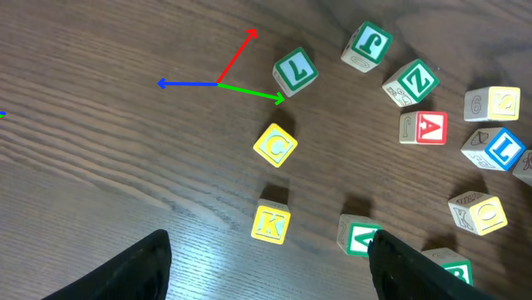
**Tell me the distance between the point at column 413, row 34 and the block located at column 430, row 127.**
10.2 cm

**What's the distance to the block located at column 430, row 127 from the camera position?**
24.7 cm

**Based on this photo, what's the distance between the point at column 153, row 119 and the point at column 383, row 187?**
24.3 cm

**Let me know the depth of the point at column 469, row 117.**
27.3 cm

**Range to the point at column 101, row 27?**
26.4 cm

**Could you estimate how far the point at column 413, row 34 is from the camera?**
27.6 cm

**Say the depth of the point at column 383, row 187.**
27.7 cm

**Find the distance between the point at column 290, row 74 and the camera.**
24.0 cm

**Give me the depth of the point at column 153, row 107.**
26.7 cm

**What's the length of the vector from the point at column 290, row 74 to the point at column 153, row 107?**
13.8 cm

